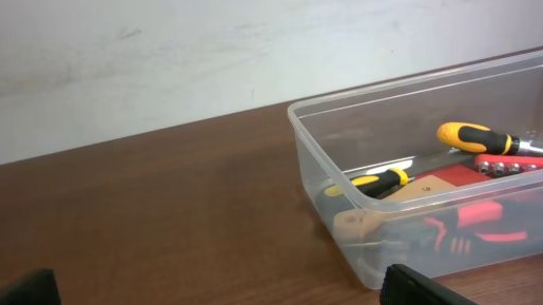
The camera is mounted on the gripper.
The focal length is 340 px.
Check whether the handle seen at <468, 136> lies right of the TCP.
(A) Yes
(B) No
A
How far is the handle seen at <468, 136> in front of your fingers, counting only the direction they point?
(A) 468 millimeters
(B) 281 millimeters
B
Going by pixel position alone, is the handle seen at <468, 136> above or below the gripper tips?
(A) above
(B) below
A
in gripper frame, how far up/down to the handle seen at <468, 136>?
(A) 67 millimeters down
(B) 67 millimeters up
A
